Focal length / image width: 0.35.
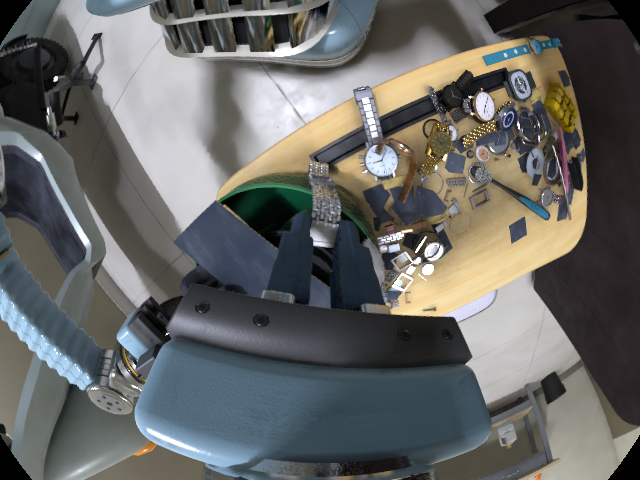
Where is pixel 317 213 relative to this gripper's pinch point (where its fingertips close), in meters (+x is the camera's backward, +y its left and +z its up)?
(0.009, 0.003, 0.014)

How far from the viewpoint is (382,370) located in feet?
0.170

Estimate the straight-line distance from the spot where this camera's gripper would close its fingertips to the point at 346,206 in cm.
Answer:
7.9

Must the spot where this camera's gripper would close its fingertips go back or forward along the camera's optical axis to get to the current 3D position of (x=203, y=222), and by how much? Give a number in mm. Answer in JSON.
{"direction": "forward", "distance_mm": 41}

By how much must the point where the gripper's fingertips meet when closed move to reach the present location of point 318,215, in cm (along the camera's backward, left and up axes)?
(0.9, 0.2, 1.2)

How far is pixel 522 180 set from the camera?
0.223 m

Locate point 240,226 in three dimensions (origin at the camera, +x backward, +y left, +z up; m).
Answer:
(-0.197, 0.072, 0.012)

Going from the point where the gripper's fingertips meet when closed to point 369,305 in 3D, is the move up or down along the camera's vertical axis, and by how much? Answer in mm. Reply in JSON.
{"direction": "down", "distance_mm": 29}

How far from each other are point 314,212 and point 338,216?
16mm

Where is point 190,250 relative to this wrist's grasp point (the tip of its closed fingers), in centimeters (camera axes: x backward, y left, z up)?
(-5.1, 13.4, -1.4)

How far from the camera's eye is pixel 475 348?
2.685ft

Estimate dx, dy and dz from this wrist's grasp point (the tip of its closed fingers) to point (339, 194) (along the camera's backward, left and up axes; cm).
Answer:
(-7.9, -1.9, 4.4)

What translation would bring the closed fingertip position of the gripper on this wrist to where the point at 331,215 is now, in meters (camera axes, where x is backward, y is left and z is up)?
(0.008, -0.006, 0.012)

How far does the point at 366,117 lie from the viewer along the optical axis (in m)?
0.211

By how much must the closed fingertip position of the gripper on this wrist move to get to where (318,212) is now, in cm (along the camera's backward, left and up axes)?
(0.9, 0.2, 1.4)

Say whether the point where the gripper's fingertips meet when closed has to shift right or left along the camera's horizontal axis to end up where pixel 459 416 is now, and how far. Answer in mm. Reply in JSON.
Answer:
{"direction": "right", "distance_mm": 35}

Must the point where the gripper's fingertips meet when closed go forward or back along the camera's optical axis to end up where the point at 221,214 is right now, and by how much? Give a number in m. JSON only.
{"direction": "forward", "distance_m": 0.040}

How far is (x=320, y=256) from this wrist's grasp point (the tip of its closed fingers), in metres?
0.060
